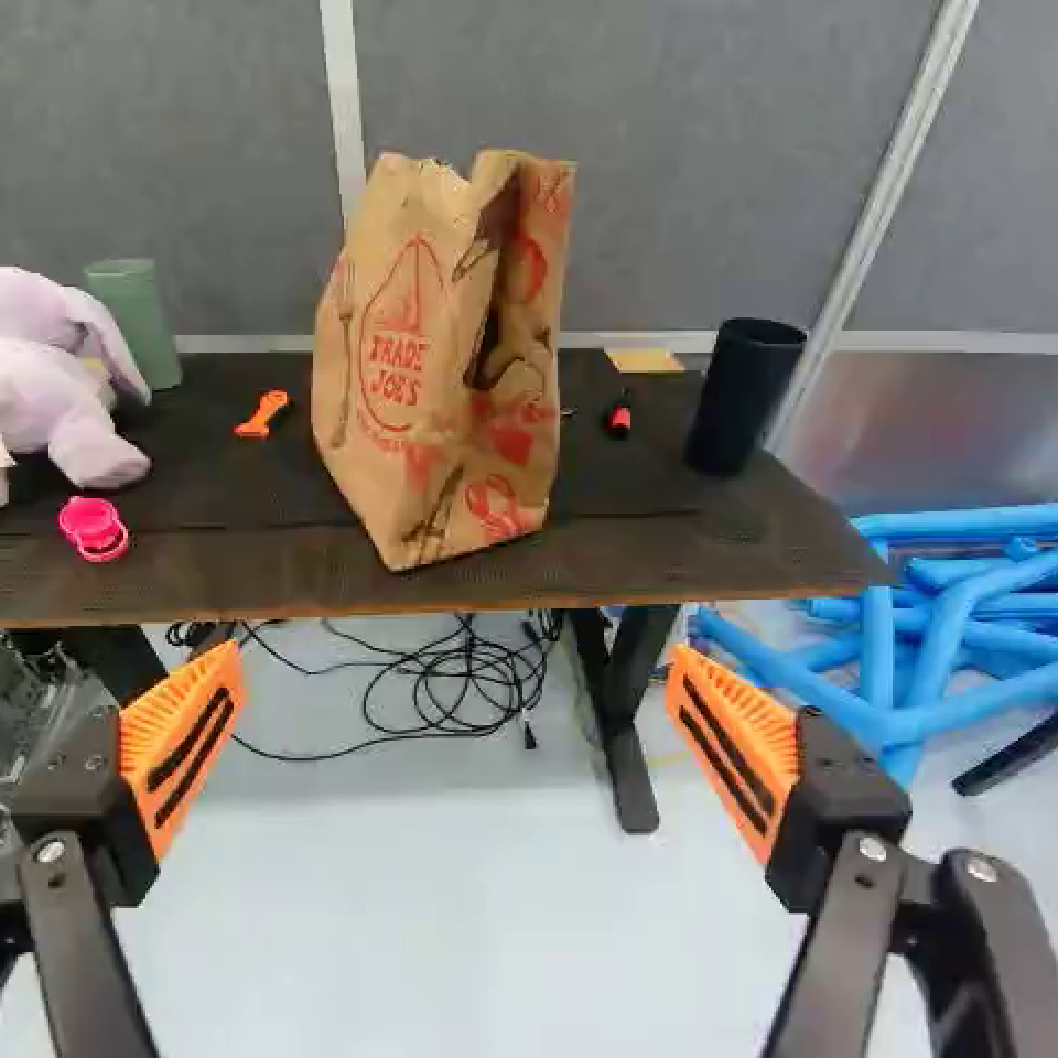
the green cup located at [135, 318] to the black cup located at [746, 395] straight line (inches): 31.6
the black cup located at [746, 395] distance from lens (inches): 22.9
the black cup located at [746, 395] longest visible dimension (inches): 7.1
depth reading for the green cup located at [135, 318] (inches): 28.8
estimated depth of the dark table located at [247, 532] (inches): 22.3
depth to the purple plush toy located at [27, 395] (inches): 21.4
